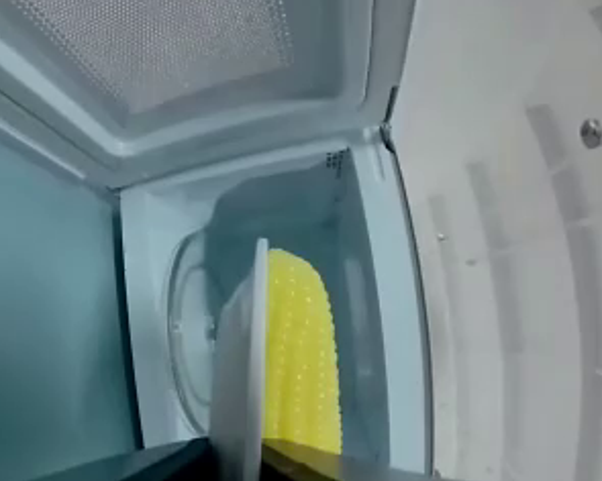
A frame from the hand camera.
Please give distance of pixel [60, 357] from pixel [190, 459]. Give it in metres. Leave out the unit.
0.151

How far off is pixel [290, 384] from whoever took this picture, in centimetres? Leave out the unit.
11.2

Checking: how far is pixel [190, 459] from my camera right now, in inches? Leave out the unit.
3.0

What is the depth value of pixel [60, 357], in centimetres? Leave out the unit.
15.7

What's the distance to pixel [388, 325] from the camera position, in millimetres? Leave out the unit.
214

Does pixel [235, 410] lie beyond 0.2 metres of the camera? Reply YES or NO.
NO

